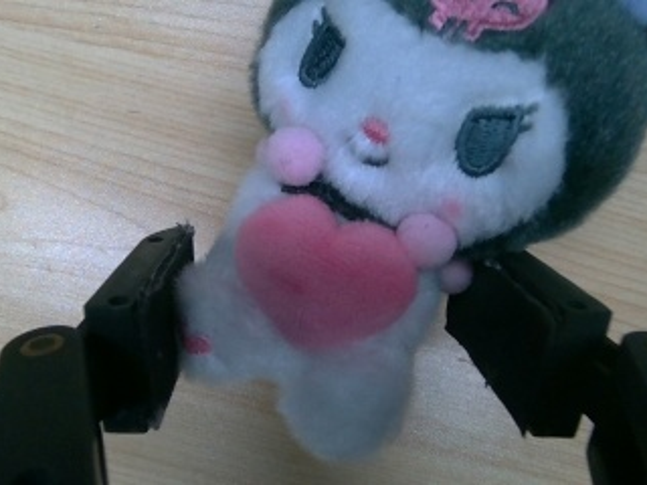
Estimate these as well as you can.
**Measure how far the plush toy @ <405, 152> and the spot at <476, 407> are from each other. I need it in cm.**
8.7

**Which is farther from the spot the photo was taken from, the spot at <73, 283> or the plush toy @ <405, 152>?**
spot at <73, 283>

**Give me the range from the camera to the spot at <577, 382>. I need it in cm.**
7.2

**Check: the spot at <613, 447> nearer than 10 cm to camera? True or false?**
true

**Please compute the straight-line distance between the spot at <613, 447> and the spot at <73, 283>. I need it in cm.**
12.7

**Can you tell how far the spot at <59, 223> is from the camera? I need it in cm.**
11.8

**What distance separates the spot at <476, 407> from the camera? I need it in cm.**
12.9

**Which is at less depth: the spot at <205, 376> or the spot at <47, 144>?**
spot at <205, 376>

